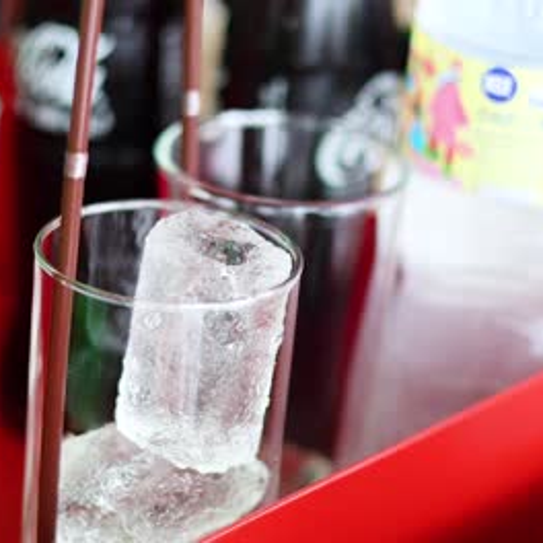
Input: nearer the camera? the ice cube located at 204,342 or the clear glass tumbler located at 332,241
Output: The ice cube.
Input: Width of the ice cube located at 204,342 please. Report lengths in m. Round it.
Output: 0.04 m.
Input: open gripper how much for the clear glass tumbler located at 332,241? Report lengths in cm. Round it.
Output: 7 cm.
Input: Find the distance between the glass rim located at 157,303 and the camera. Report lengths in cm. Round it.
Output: 56 cm.
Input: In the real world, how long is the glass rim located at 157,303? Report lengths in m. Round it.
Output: 0.07 m.
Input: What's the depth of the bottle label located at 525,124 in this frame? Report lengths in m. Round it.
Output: 0.66 m.
